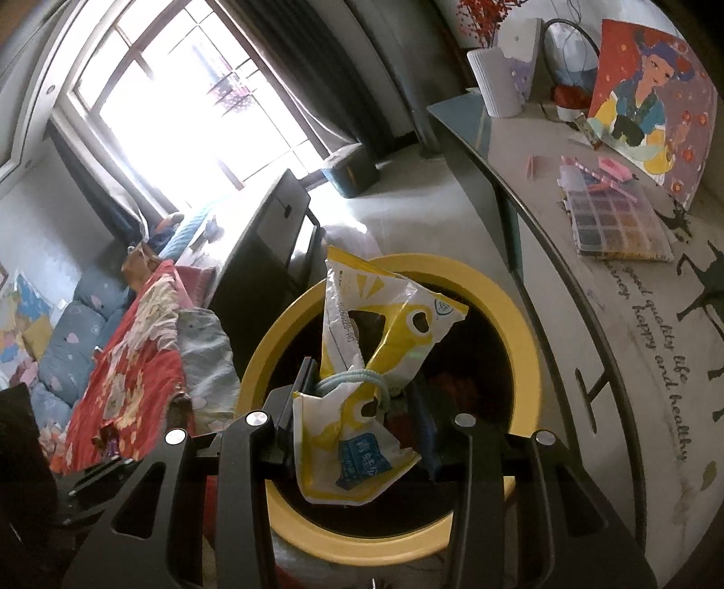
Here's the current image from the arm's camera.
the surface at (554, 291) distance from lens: 0.34 m.
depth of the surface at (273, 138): 1.91 m.
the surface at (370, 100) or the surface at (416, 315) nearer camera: The surface at (416, 315).
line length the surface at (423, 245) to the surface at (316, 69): 1.25 m.
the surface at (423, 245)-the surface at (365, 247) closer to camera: The surface at (423, 245).
